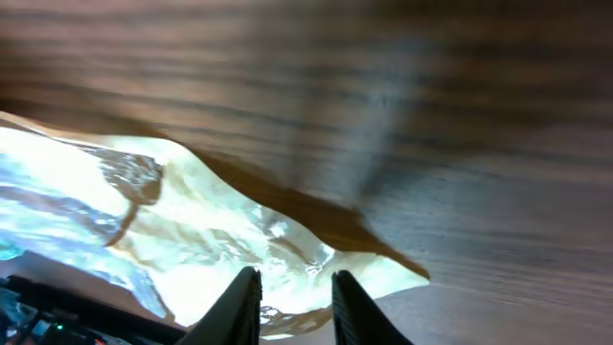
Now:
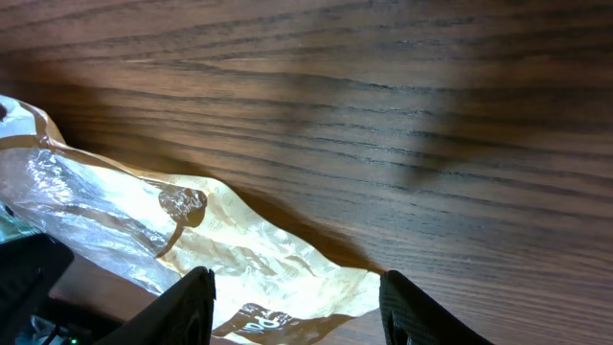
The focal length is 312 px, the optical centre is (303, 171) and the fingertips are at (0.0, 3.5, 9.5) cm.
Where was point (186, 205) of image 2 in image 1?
[137, 177]
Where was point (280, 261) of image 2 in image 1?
[263, 244]
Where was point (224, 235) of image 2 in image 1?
[190, 214]
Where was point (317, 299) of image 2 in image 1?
[313, 290]
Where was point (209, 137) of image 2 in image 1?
[154, 82]
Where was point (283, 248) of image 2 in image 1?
[267, 229]
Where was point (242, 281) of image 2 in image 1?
[218, 271]
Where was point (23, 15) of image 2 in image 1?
out of view
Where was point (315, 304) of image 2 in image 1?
[311, 296]
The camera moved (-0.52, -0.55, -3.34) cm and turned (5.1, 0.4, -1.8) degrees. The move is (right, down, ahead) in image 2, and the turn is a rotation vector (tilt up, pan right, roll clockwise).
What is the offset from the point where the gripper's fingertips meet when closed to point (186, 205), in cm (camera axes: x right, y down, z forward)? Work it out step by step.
In image 1: (137, 177)
Lens distortion: small
With the camera's turn undone = (137, 177) rotated by (-5.1, -0.4, 1.8) degrees = (133, 200)
Disparity in x = 133 - 186 = -53 px
Pixels from centre = 133 - 303 = -170 px
Depth = (focal length * move right - pixels from centre * move ahead) / disparity = (312 * (-0.52) - (-170) * (-3.34)) / (-53) = (-162.24 - 567.8) / (-53) = -730.04 / (-53) = 13.8 cm
Right of the camera = (x - centre x) * depth / focal length = (186 - 303) * 13.8 / 312 = -5.2 cm
Down from the camera = (y - centre y) * depth / focal length = (205 - 171) * 13.8 / 312 = 1.5 cm
From the fingertips = (right, down, depth) - fingertips = (-5.2, 1.5, 13.8) - (0.0, 3.5, 9.5) = (-5.2, -2.0, 4.3) cm
Between the fingers? no
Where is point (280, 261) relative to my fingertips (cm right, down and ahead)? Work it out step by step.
In image 1: (263, 244)
Lens distortion: small
With the camera's turn undone = (263, 244) rotated by (-5.1, -0.4, 1.8) degrees = (257, 273)
Disparity in x = 257 - 280 = -23 px
Pixels from centre = 257 - 303 = -46 px
Depth = (focal length * move right - pixels from centre * move ahead) / disparity = (312 * (-0.52) - (-46) * (-3.34)) / (-23) = (-162.24 - 153.64) / (-23) = -315.88 / (-23) = 13.7 cm
Right of the camera = (x - centre x) * depth / focal length = (280 - 303) * 13.7 / 312 = -1.0 cm
Down from the camera = (y - centre y) * depth / focal length = (261 - 171) * 13.7 / 312 = 4.0 cm
From the fingertips = (right, down, depth) - fingertips = (-1.0, 4.0, 13.7) - (0.0, 3.5, 9.5) = (-1.0, 0.5, 4.2) cm
Between the fingers? no
